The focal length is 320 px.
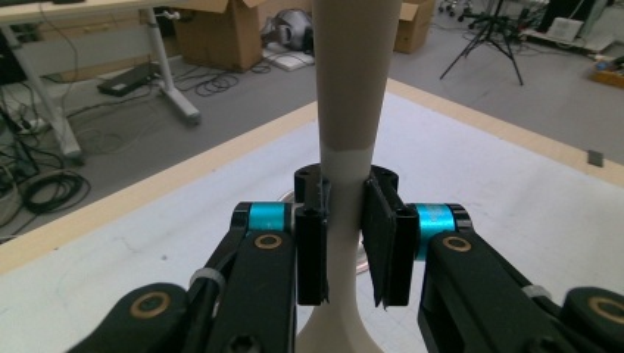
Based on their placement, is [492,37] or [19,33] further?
[492,37]

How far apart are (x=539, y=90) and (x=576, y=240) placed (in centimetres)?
236.1

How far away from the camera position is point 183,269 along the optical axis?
0.34 metres

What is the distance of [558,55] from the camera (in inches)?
109.97

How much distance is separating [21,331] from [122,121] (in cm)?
171.4

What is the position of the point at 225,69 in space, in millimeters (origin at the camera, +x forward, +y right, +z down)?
(2303, -624, -770)

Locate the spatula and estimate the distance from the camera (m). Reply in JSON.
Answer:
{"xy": [346, 111], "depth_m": 0.070}

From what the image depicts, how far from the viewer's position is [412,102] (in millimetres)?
635

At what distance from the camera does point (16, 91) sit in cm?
188.4

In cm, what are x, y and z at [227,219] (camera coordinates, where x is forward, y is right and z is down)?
(39.0, -10.4, 5.3)

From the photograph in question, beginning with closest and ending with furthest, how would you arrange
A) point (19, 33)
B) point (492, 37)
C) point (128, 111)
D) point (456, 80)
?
point (19, 33) < point (128, 111) < point (456, 80) < point (492, 37)

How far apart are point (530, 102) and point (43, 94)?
9.151 feet

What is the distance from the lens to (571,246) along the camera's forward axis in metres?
0.37

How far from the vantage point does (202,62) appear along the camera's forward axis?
2356 mm

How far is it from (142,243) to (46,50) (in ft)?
5.43

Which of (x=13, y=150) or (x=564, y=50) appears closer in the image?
(x=13, y=150)

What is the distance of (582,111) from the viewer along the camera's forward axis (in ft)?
6.61

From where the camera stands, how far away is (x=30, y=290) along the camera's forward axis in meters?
0.31
